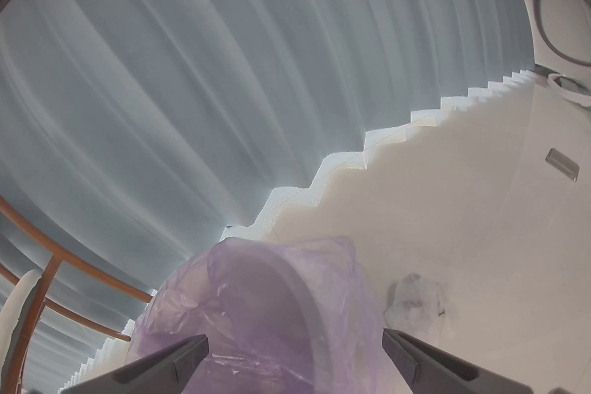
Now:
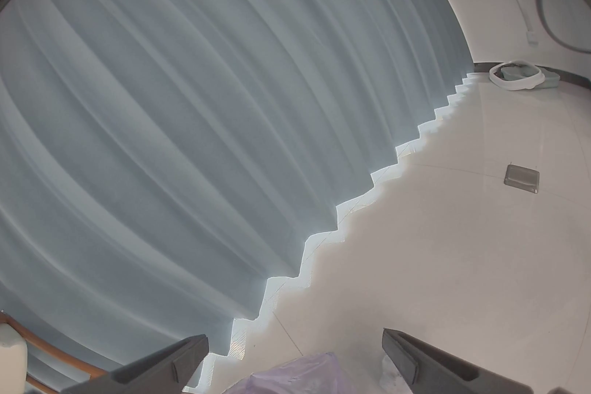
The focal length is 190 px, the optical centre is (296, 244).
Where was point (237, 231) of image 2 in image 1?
[254, 115]
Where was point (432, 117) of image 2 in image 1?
[484, 86]
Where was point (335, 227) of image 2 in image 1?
[360, 151]
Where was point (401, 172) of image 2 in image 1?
[440, 121]
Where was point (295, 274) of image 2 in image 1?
[306, 187]
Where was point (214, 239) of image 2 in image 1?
[226, 122]
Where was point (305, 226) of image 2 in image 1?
[328, 140]
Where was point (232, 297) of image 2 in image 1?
[230, 192]
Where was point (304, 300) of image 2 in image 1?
[309, 216]
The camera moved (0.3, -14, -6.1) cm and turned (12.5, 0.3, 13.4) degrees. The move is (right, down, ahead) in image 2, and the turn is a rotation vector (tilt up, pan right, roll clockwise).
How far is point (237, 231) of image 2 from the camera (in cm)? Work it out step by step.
Same point in image 1: (254, 115)
Lens distortion: too large to triangulate
Depth ≈ 48.6 cm
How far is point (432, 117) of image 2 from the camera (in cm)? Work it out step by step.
Same point in image 1: (484, 86)
Lens distortion: too large to triangulate
Depth ≈ 67.7 cm
